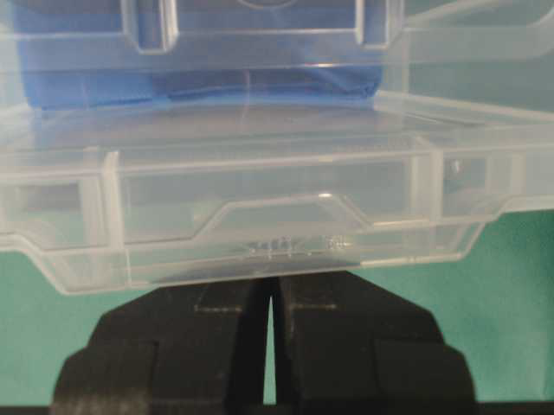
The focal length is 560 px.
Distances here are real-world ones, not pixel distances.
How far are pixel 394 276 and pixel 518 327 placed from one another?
0.292ft

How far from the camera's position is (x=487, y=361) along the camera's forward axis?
33.4 cm

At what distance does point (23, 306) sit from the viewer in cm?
27.8

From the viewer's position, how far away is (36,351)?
28.4 cm

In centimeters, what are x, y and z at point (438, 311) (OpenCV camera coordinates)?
(9.4, 5.5, 32.1)

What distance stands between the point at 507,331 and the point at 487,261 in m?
0.046

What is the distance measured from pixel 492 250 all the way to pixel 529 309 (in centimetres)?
4.6

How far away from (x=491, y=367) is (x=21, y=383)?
10.33 inches

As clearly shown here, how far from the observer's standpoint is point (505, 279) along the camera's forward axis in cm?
32.5

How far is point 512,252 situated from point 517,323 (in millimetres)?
45

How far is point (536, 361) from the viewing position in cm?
34.0

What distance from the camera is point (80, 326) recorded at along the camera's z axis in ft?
0.937

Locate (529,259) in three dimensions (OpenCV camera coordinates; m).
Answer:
(0.148, 0.026, 0.325)

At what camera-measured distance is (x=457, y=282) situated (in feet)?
1.051

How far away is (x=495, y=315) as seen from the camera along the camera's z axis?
328 millimetres

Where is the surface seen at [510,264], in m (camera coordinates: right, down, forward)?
(0.136, 0.029, 0.324)

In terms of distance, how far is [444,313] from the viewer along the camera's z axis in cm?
32.2
